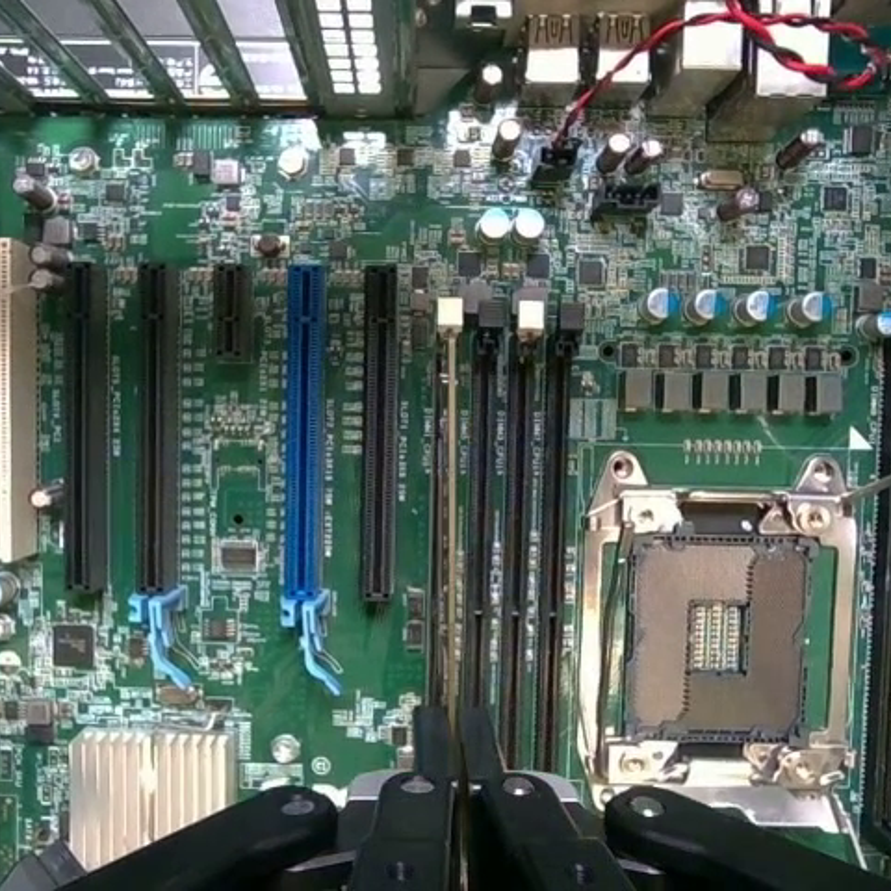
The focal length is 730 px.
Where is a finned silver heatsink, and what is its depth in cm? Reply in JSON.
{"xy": [154, 780], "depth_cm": 20.5}
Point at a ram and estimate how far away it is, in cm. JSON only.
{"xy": [448, 522], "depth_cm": 20.4}
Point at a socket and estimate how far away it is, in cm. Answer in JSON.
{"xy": [713, 630], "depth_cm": 20.5}
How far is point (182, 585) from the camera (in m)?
0.208
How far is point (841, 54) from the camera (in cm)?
19.1
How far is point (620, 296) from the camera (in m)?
0.204
